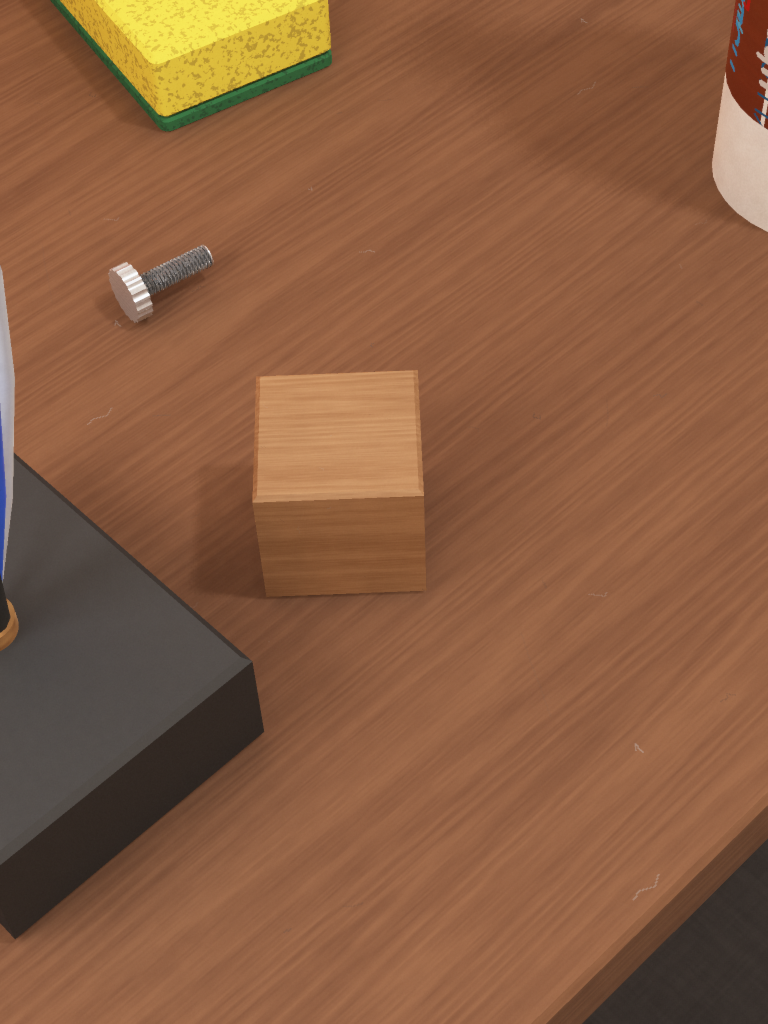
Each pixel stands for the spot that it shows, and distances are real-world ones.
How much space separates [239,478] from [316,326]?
2.64 inches

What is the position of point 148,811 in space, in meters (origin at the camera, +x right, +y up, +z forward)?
(-0.061, -0.077, 0.447)

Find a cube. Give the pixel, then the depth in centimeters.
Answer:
(339,483), 46.5 centimeters

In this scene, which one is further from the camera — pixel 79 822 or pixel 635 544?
pixel 635 544

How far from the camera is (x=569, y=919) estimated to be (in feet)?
1.425

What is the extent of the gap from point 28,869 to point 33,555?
0.087 metres

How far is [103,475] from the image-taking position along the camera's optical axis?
0.529 meters

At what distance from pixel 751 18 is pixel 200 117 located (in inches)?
7.98

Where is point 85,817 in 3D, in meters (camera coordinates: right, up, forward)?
(-0.073, -0.075, 0.425)

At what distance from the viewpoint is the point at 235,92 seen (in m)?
0.633

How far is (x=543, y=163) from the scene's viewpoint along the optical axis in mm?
612

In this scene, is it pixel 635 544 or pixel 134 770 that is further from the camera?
pixel 635 544

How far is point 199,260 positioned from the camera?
0.570 meters

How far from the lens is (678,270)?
1.890 ft

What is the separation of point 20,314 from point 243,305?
74 millimetres

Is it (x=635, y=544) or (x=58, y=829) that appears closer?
(x=58, y=829)

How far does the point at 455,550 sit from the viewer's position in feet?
1.664

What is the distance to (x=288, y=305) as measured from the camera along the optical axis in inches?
22.52
